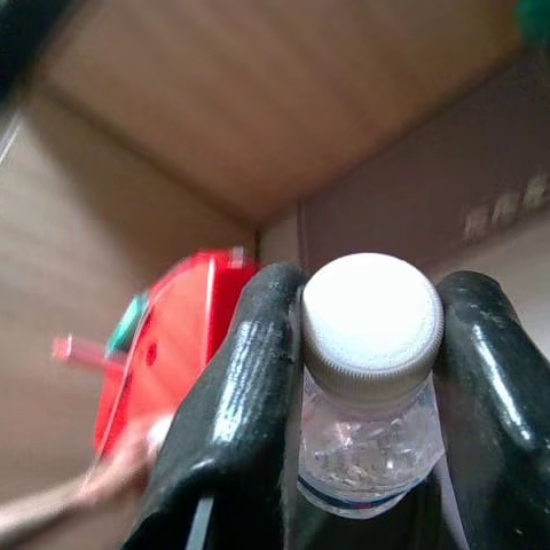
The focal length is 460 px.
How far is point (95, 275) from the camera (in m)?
1.04
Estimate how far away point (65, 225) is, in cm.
102.1
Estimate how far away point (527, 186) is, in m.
0.94
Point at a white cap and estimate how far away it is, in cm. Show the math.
Location: (372, 309)
Edge pixels: (372, 253), (372, 405)
Apparent size = 405 - 253 = 152 px
True size ~ 3.0 cm
Depth = focal length * true size / apparent size = 460 * 3.0 / 152 = 9.1 cm
